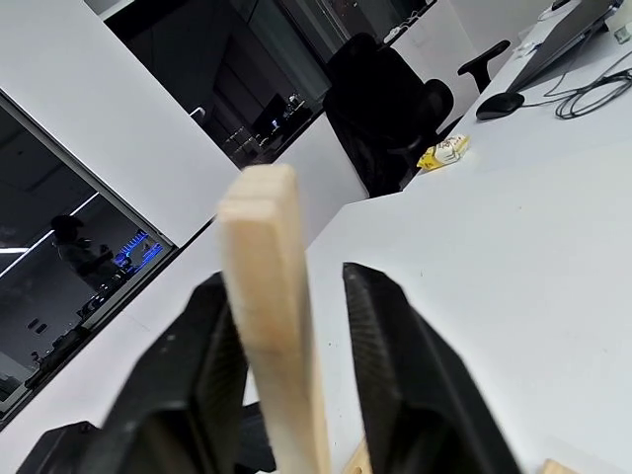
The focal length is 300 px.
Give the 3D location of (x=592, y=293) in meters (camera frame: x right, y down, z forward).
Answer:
(0.263, 0.036, 0.276)

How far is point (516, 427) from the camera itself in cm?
24.3

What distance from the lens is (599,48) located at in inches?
22.20

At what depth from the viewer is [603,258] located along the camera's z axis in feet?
0.956

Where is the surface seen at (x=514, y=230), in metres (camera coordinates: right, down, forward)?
(0.274, -0.031, 0.396)

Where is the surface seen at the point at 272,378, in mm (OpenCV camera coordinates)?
(-8, 30, 72)

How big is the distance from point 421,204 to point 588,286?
0.362m

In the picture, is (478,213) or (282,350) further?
(478,213)

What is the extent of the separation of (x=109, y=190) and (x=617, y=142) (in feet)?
4.933

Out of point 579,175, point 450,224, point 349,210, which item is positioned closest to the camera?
point 579,175

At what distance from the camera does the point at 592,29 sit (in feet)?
1.693

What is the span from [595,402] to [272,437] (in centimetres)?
26.8

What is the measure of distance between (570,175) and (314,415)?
1.616 feet

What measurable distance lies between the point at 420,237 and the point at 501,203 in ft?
0.429

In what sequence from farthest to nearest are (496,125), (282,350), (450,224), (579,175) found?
(496,125) → (450,224) → (579,175) → (282,350)

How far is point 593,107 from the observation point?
1.501 feet

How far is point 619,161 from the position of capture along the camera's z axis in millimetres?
357

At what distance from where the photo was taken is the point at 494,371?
287 mm

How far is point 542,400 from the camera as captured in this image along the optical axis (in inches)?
9.63

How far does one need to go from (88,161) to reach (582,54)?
1.551 metres

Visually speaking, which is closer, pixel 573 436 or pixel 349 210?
pixel 573 436

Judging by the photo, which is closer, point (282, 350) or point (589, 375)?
point (282, 350)

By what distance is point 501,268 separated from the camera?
1.206 feet
